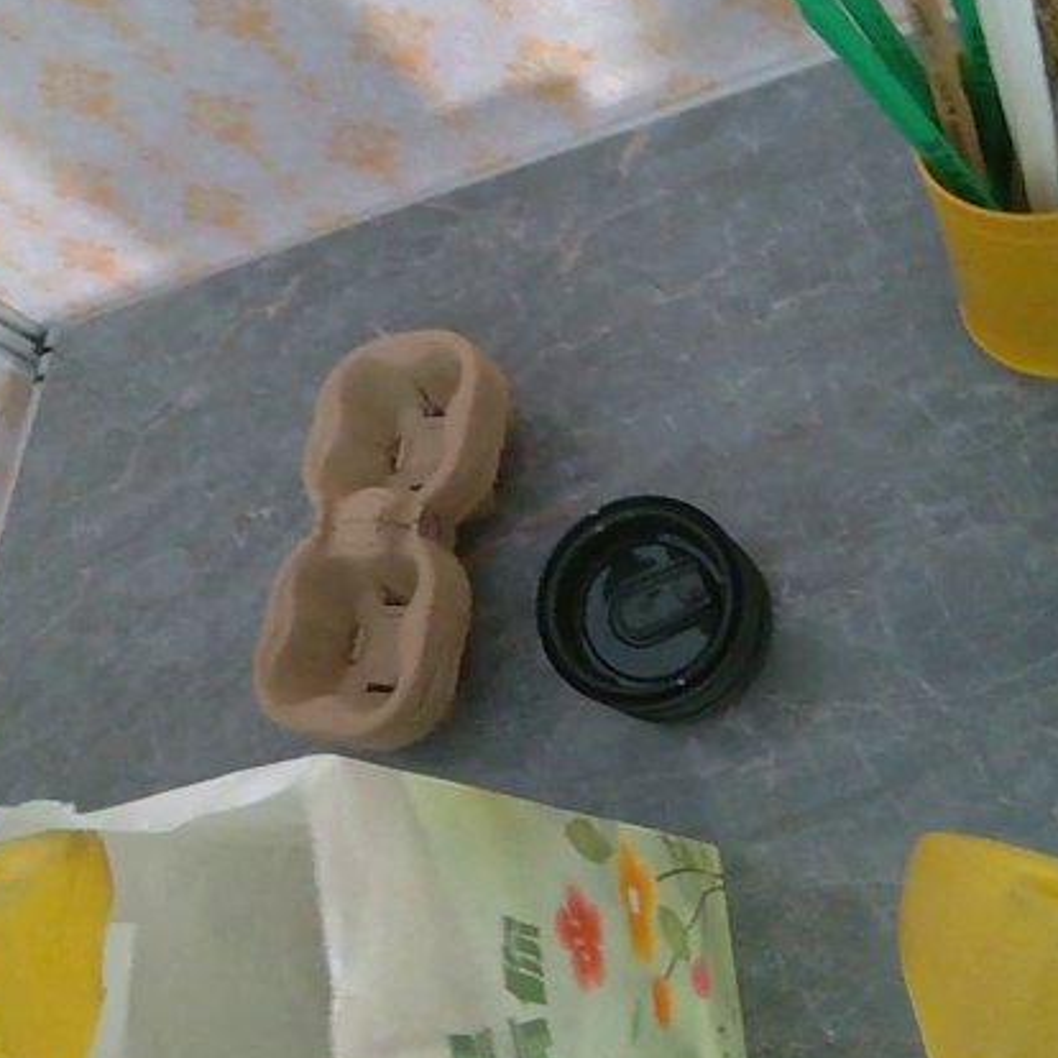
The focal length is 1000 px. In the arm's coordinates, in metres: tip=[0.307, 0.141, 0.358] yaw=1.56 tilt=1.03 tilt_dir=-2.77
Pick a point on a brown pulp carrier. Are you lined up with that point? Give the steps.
Brown pulp carrier: pixel (382, 540)
Where the gripper would land if lowered straight down: (1009, 967)
Gap right in the picture ≈ -0.236 m
Gap up in the picture ≈ 0.193 m
Picture right, in the arm's axes = (cos(yaw), sin(yaw)) = (cos(1.56), sin(1.56)) = (0.011, 1.000)
Picture up, in the arm's axes = (-sin(yaw), cos(yaw)) = (-1.000, 0.011)
Move = gap right * picture right + gap up * picture up = -0.236 * (0.011, 1.000) + 0.193 * (-1.000, 0.011) = (-0.196, -0.234) m
Target = tip + move = (0.307, 0.141) + (-0.196, -0.234) = (0.111, -0.093) m
Length of the move = sqrt((-0.196)^2 + (-0.234)^2) = 0.305 m
Lined up (within 0.02 m)? 0.305 >= 0.02, so no
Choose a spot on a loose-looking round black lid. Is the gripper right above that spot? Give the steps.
Loose-looking round black lid: pixel (652, 606)
Where the gripper would land if lowered straight down: (1009, 967)
Gap right in the picture ≈ -0.105 m
Gap up in the picture ≈ 0.141 m
Picture right, in the arm's axes = (cos(yaw), sin(yaw)) = (cos(1.56), sin(1.56)) = (0.011, 1.000)
Picture up, in the arm's axes = (-sin(yaw), cos(yaw)) = (-1.000, 0.011)
Move = gap right * picture right + gap up * picture up = -0.105 * (0.011, 1.000) + 0.141 * (-1.000, 0.011) = (-0.142, -0.103) m
Target = tip + move = (0.307, 0.141) + (-0.142, -0.103) = (0.165, 0.038) m
Length of the move = sqrt((-0.142)^2 + (-0.103)^2) = 0.175 m
Lined up (within 0.02 m)? 0.175 >= 0.02, so no
